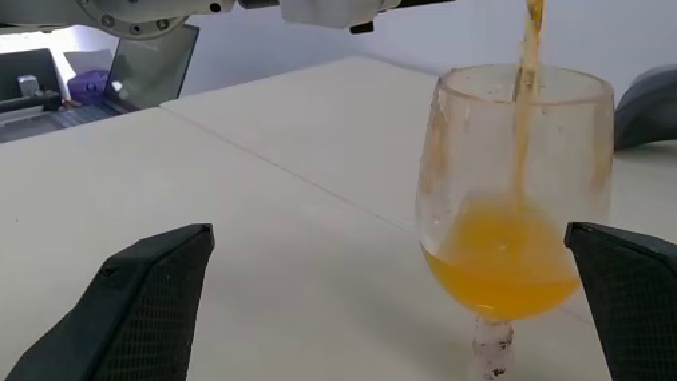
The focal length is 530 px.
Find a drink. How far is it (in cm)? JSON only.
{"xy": [502, 261], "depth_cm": 17.6}
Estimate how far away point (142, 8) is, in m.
0.22
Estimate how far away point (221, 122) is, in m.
0.67
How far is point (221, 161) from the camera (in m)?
0.56
